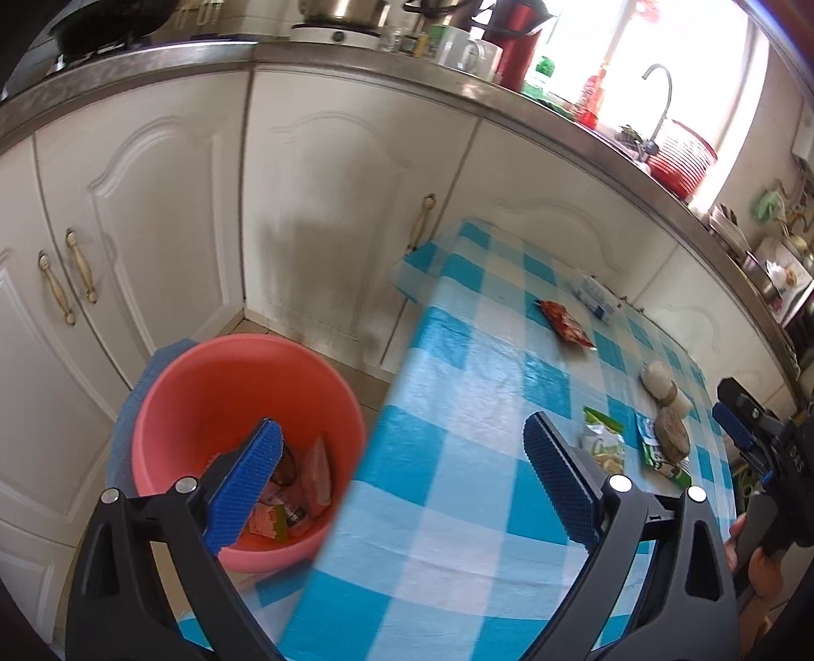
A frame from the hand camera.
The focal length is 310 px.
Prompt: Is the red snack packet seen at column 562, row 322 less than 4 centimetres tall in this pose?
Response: Yes

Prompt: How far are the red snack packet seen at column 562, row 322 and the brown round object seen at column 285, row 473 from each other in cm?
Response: 42 centimetres

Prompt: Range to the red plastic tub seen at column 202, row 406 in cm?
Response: 30 centimetres

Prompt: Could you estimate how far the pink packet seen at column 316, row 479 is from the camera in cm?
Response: 33 centimetres

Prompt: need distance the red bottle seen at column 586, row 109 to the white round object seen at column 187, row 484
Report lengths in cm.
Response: 114 centimetres

